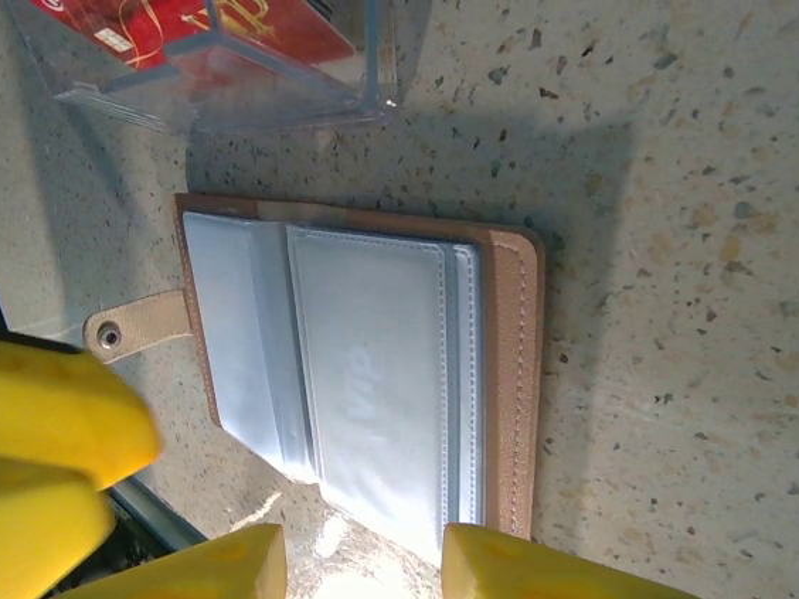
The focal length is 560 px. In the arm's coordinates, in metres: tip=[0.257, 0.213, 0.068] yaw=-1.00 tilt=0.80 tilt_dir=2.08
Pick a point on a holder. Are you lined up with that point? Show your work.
Holder: at (369, 383)
Going straight down, the gripper lands at: (534, 424)
Error right in the image ≈ -0.048 m
Error up in the image ≈ -0.004 m
Image right, in the arm's axes = (cos(yaw), sin(yaw)) = (cos(-1.00), sin(-1.00)) = (0.540, -0.841)
Image up, in the arm's axes = (-sin(yaw), cos(yaw)) = (0.841, 0.540)
Move = error right * image right + error up * image up = -0.048 * (0.540, -0.841) + (-0.004) * (0.841, 0.540) = (-0.029, 0.038) m
Goal = tip + move = (0.257, 0.213) + (-0.029, 0.038) = (0.228, 0.251) m
Length of the move = sqrt((-0.029)^2 + 0.038^2) = 0.048 m
Lined up (within 0.02 m)? 0.048 >= 0.02, so no
